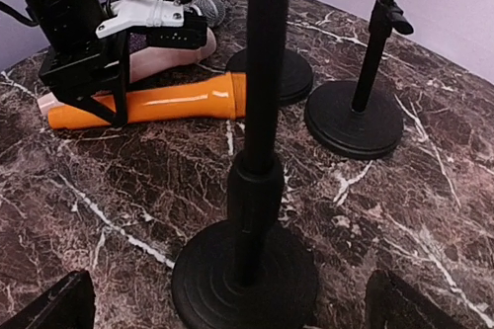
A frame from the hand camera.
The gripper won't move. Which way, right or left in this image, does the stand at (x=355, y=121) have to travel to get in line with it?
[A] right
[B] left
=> B
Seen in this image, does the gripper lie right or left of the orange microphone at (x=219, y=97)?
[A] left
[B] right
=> B
